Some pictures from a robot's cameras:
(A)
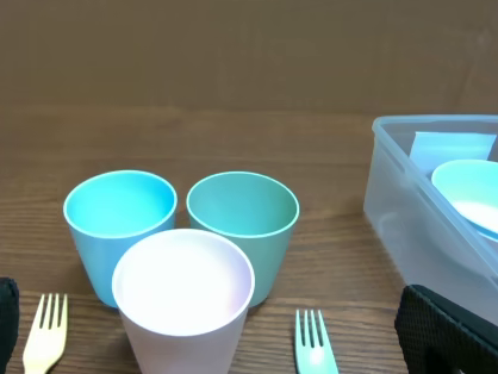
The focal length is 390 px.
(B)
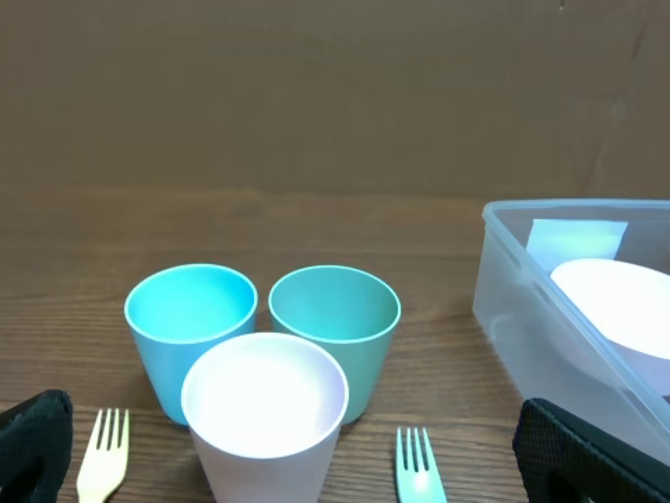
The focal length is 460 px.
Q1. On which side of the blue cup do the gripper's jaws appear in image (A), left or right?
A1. Right.

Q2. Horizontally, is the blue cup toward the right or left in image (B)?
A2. Left.

